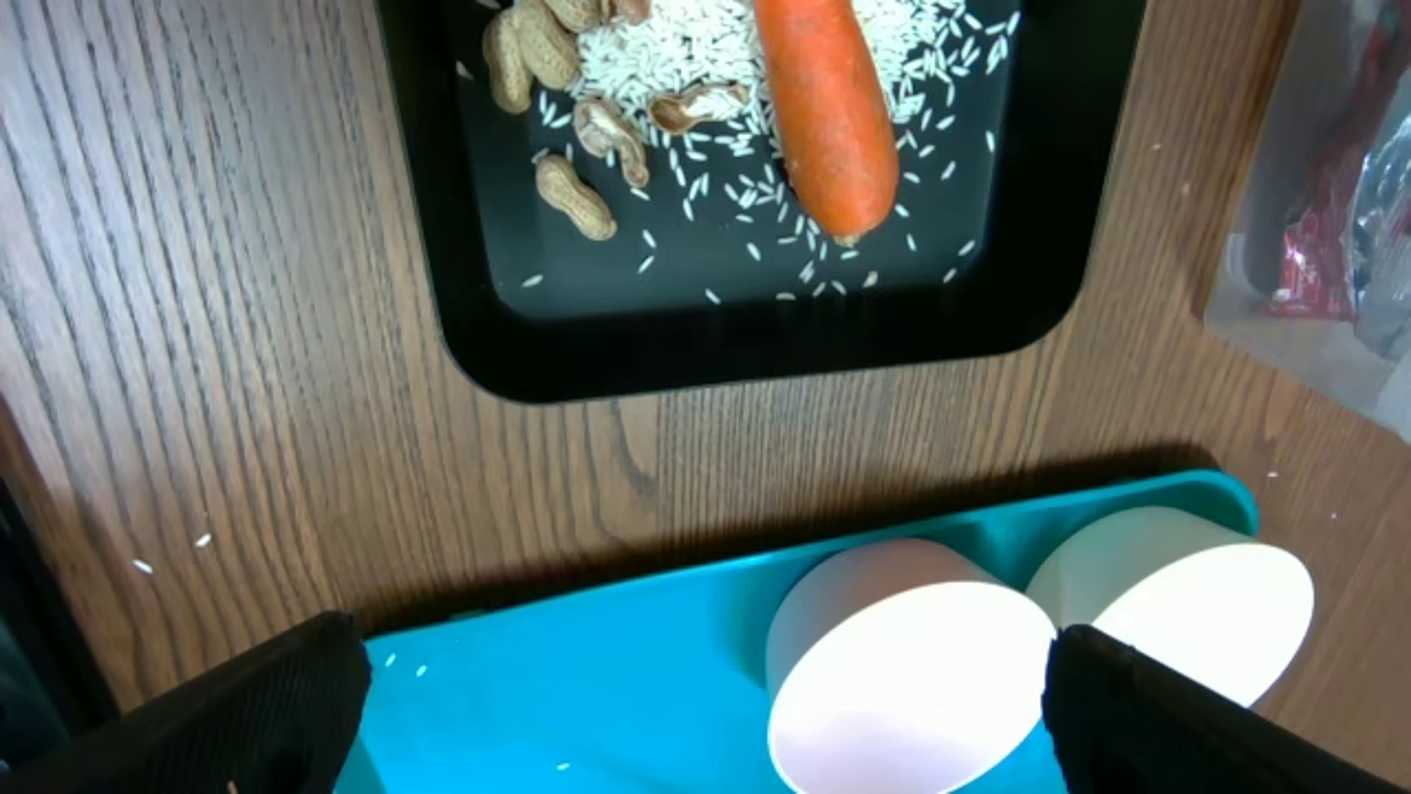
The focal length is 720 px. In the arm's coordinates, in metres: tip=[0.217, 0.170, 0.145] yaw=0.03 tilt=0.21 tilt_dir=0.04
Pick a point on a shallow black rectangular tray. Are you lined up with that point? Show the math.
Shallow black rectangular tray: at (614, 334)
Going straight down, the gripper lands at: (605, 301)
Offset right in the picture ≈ 0.002 m
Offset up in the picture ≈ -0.009 m
Picture right, in the arm's axes = (cos(yaw), sin(yaw)) = (cos(0.03), sin(0.03)) = (1.000, 0.030)
Picture up, in the arm's axes = (-sin(yaw), cos(yaw)) = (-0.030, 1.000)
Move = offset right * picture right + offset up * picture up = 0.002 * (1.000, 0.030) + (-0.009) * (-0.030, 1.000) = (0.002, -0.009) m
Goal = tip + move = (0.217, 0.170) + (0.002, -0.009) = (0.219, 0.161) m
Distance to move = sqrt(0.002^2 + (-0.009)^2) = 0.009 m
Lined up (within 0.02 m)? 0.009 < 0.02, so yes
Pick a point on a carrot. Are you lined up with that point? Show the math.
Carrot: at (830, 102)
Going straight down, the gripper lands at: (605, 301)
Offset right in the picture ≈ 0.060 m
Offset up in the picture ≈ 0.060 m
Picture right, in the arm's axes = (cos(yaw), sin(yaw)) = (cos(0.03), sin(0.03)) = (1.000, 0.030)
Picture up, in the arm's axes = (-sin(yaw), cos(yaw)) = (-0.030, 1.000)
Move = offset right * picture right + offset up * picture up = 0.060 * (1.000, 0.030) + 0.060 * (-0.030, 1.000) = (0.058, 0.062) m
Goal = tip + move = (0.217, 0.170) + (0.058, 0.062) = (0.275, 0.232) m
Distance to move = sqrt(0.058^2 + 0.062^2) = 0.085 m
Lined up (within 0.02 m)? 0.085 >= 0.02, so no
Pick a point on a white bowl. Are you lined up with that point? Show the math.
White bowl: at (1198, 594)
Going straight down, the gripper lands at: (605, 301)
Offset right in the picture ≈ 0.224 m
Offset up in the picture ≈ -0.120 m
Picture right, in the arm's axes = (cos(yaw), sin(yaw)) = (cos(0.03), sin(0.03)) = (1.000, 0.030)
Picture up, in the arm's axes = (-sin(yaw), cos(yaw)) = (-0.030, 1.000)
Move = offset right * picture right + offset up * picture up = 0.224 * (1.000, 0.030) + (-0.120) * (-0.030, 1.000) = (0.228, -0.113) m
Goal = tip + move = (0.217, 0.170) + (0.228, -0.113) = (0.445, 0.057) m
Distance to move = sqrt(0.228^2 + (-0.113)^2) = 0.254 m
Lined up (within 0.02 m)? 0.254 >= 0.02, so no
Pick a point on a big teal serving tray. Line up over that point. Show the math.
Big teal serving tray: at (585, 691)
Going straight down, the gripper lands at: (605, 301)
Offset right in the picture ≈ -0.018 m
Offset up in the picture ≈ -0.171 m
Picture right, in the arm's axes = (cos(yaw), sin(yaw)) = (cos(0.03), sin(0.03)) = (1.000, 0.030)
Picture up, in the arm's axes = (-sin(yaw), cos(yaw)) = (-0.030, 1.000)
Move = offset right * picture right + offset up * picture up = -0.018 * (1.000, 0.030) + (-0.171) * (-0.030, 1.000) = (-0.013, -0.172) m
Goal = tip + move = (0.217, 0.170) + (-0.013, -0.172) = (0.204, -0.002) m
Distance to move = sqrt((-0.013)^2 + (-0.172)^2) = 0.172 m
Lined up to begin with (within 0.02 m)? 0.172 >= 0.02, so no
